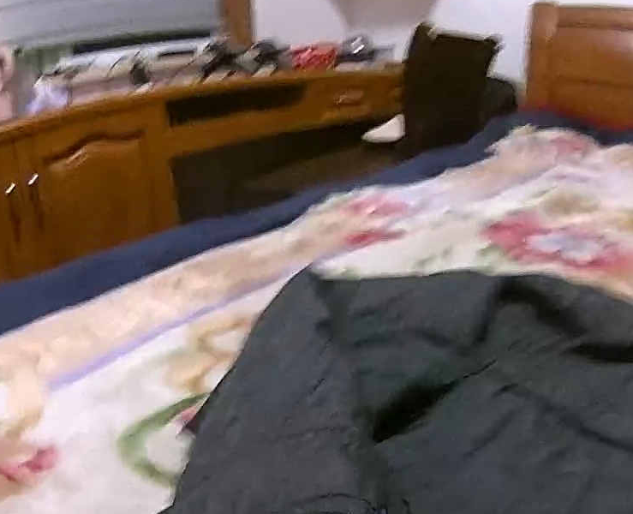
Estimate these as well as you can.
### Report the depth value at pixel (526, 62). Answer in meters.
Pixel (526, 62) sits about 1.784 meters away.

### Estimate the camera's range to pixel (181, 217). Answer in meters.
Approximately 1.365 meters.

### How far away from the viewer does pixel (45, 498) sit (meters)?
Close to 0.239 meters.

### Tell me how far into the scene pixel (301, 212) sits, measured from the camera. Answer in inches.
I'd say 30.4 inches.

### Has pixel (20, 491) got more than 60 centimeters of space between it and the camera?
No.

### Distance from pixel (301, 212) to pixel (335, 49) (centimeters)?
About 129.2 centimeters apart.

